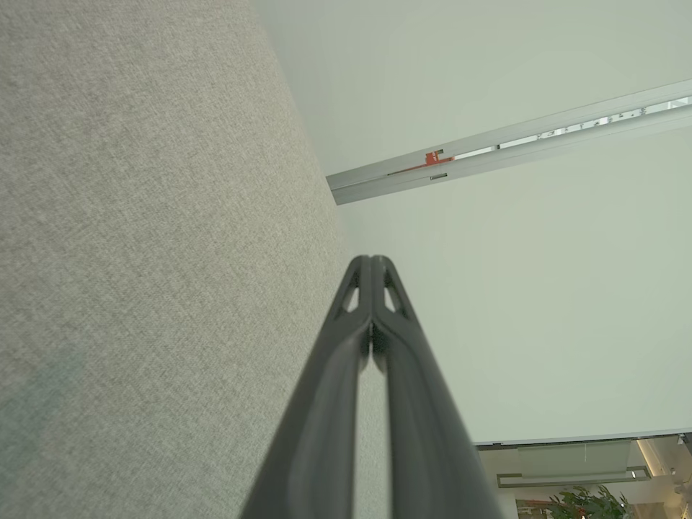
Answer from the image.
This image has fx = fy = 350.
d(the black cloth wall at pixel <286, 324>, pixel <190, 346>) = not in the image
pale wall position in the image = <548, 303>
